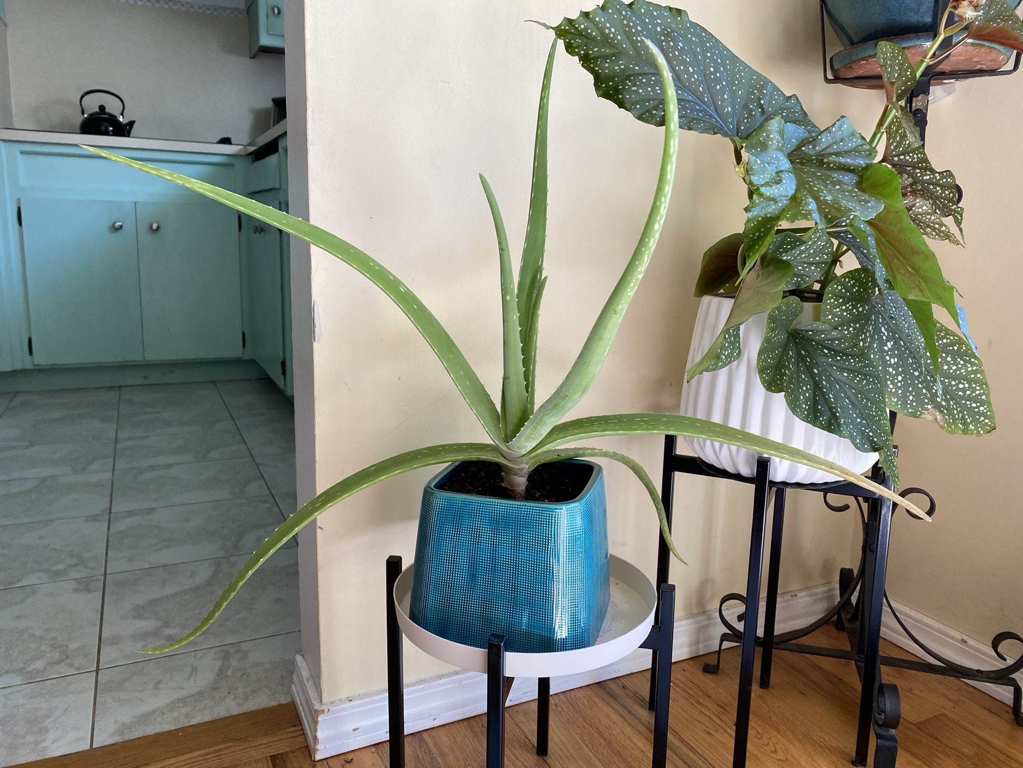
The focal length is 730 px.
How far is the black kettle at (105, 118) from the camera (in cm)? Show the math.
Endpoints: (80, 121), (135, 121)
Actual span ≈ 22.5 cm
Span in pixels = 135 - 80 = 55 px
Depth = focal length · actual span / span in pixels = 730 · 22.5 / 55 = 298.6 cm
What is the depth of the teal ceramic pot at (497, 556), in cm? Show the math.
Endpoints: (414, 560), (610, 560)
Actual span ≈ 17.3 cm
Span in pixels = 610 - 414 = 196 px
Depth = focal length · actual span / span in pixels = 730 · 17.3 / 196 = 64.4 cm
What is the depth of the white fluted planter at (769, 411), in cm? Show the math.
Endpoints: (699, 304), (837, 479)
Actual span ≈ 26.9 cm
Span in pixels = √((837 - 699)² + (479 - 304)²) = 223 px
Depth = focal length · actual span / span in pixels = 730 · 26.9 / 223 = 88.1 cm
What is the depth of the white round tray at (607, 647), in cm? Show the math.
Endpoints: (396, 621), (656, 608)
Actual span ≈ 23.5 cm
Span in pixels = √((656 - 396)² + (621 - 608)²) = 260 px
Depth = focal length · actual span / span in pixels = 730 · 23.5 / 260 = 66.0 cm
